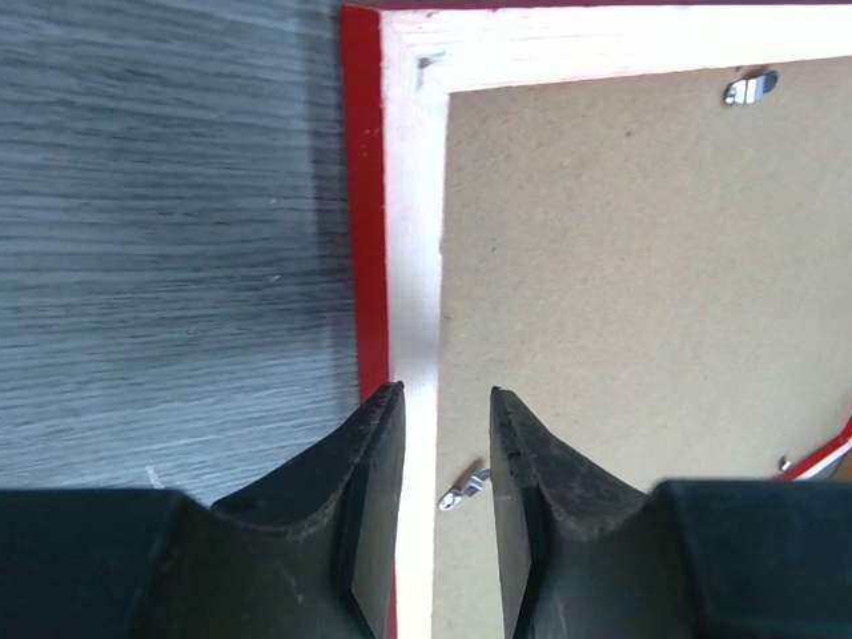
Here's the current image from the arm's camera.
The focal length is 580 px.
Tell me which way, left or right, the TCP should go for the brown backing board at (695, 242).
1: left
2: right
2
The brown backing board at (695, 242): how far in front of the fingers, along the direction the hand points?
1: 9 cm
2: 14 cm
1
